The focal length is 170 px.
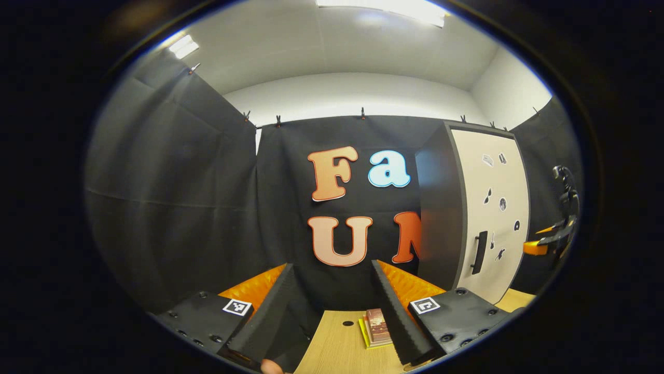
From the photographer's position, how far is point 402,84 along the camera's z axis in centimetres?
149.9

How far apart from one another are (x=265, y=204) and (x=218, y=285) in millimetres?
583

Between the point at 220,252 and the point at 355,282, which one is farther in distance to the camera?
the point at 355,282

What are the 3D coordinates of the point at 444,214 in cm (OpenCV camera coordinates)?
(36.7, 9.3, 44.1)

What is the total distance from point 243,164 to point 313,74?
1952 mm

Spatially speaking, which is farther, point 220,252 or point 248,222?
point 248,222

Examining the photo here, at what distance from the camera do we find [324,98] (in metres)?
1.57

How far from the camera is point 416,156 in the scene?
0.69m

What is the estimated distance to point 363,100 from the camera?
1.49m

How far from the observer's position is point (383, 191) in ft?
2.77

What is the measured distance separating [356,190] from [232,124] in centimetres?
78.3

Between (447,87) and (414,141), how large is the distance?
170.5 cm

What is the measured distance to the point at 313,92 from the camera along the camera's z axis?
1.63m

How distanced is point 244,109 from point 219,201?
1877 millimetres

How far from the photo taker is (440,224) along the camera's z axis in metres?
0.47

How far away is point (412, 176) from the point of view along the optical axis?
32.86 inches

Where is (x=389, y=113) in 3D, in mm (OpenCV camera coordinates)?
(404, -600, 996)

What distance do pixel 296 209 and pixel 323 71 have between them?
2129mm

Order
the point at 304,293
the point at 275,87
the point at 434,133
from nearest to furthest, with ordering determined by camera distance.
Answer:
1. the point at 434,133
2. the point at 304,293
3. the point at 275,87

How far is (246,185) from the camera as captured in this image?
82.8cm

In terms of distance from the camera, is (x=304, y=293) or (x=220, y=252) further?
(x=304, y=293)

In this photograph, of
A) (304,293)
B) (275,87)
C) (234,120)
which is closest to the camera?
(234,120)

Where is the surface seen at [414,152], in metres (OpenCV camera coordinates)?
(0.488, -0.243, 0.869)
